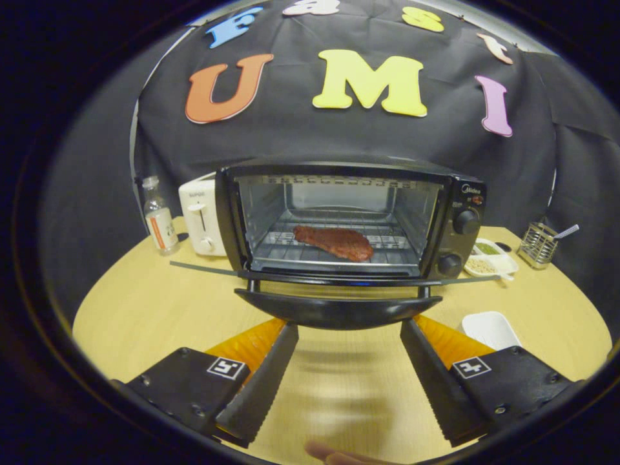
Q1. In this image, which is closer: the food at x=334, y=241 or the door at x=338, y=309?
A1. The door

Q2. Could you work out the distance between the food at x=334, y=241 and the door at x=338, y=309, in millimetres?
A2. 197mm

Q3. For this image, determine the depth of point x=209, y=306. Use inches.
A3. 10.4in

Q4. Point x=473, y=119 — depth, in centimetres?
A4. 40.8cm

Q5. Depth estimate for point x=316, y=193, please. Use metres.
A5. 0.432m

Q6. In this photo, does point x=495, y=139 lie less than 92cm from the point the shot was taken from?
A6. Yes

